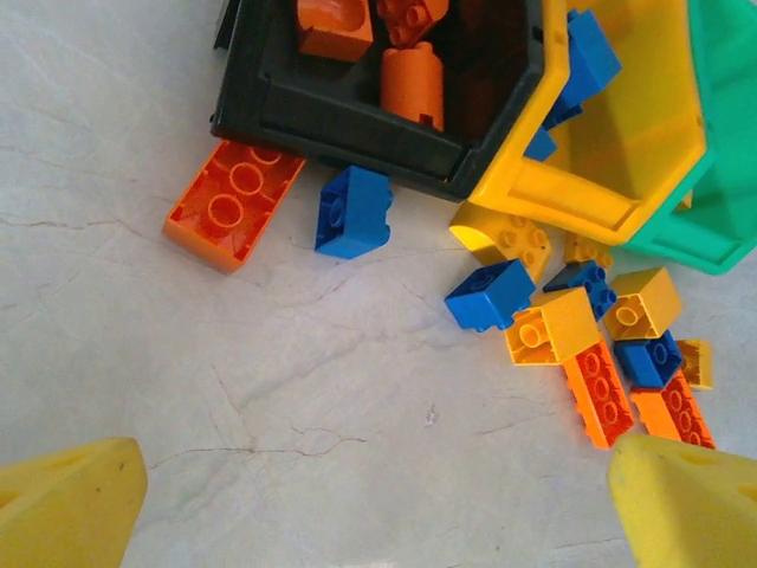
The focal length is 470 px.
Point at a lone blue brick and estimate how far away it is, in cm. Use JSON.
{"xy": [353, 210], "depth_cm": 19.0}
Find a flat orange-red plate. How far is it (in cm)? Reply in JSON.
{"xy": [233, 204], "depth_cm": 17.7}
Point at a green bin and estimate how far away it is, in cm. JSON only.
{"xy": [710, 237], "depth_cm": 30.6}
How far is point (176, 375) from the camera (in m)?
0.177
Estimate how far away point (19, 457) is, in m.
0.150
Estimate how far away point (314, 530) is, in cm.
19.3
